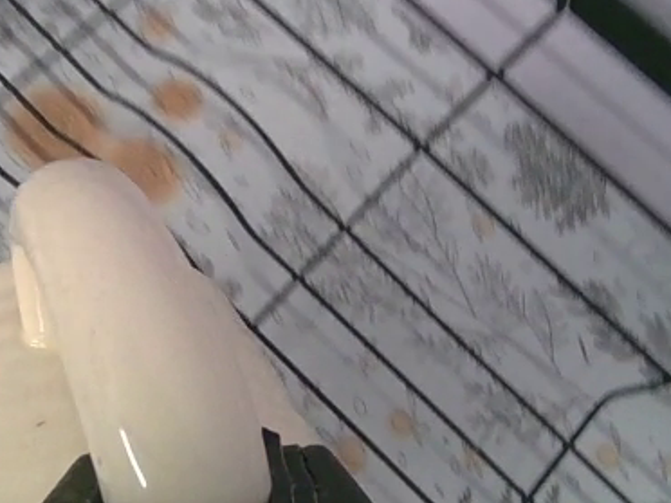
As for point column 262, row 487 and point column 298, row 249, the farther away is point column 298, row 249.
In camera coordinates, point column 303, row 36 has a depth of 35.9 centimetres.
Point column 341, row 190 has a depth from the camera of 34.3 centimetres.
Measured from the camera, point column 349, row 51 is 36.4 centimetres away.
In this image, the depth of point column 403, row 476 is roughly 31.7 centimetres.
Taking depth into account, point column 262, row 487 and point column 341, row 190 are 26.9 centimetres apart.
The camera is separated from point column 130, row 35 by 33.3 centimetres.
